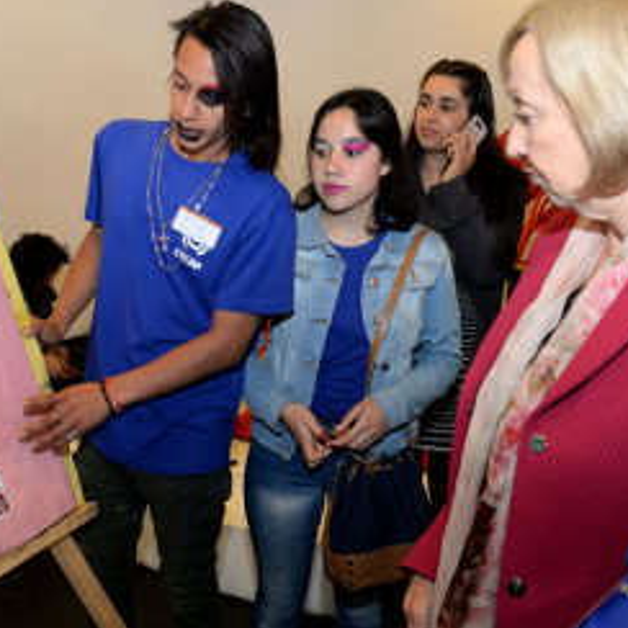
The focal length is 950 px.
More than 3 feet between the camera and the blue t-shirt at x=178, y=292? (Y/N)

Y

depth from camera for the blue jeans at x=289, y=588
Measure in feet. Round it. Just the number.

7

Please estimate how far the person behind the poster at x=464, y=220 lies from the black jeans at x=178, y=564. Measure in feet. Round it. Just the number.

4

